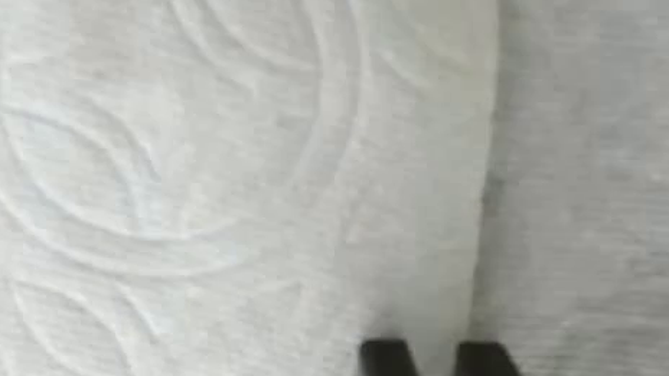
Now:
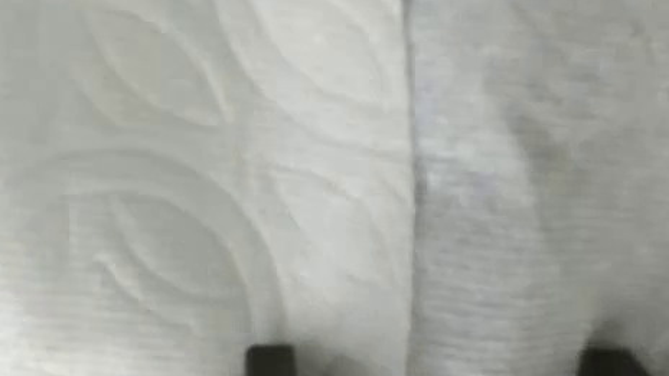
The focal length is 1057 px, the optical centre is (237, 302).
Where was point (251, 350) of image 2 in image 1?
moved
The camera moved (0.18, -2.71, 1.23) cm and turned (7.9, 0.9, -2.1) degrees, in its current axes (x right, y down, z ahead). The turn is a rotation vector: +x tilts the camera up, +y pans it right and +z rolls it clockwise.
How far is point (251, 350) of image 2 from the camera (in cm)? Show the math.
In image 1: it moved, so can't triangulate
Estimated depth ≈ 16.0 cm
